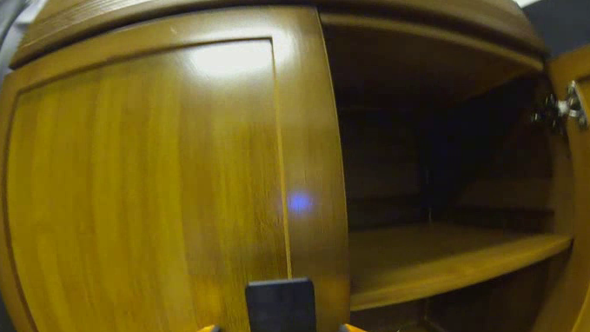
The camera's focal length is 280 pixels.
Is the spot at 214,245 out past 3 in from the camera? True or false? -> True.
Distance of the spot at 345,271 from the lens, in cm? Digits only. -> 12.8
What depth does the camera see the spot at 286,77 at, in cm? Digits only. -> 14.0
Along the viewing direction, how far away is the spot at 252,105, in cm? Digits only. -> 13.8
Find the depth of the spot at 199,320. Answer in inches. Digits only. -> 4.7
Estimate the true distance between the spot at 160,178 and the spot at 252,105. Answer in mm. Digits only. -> 63
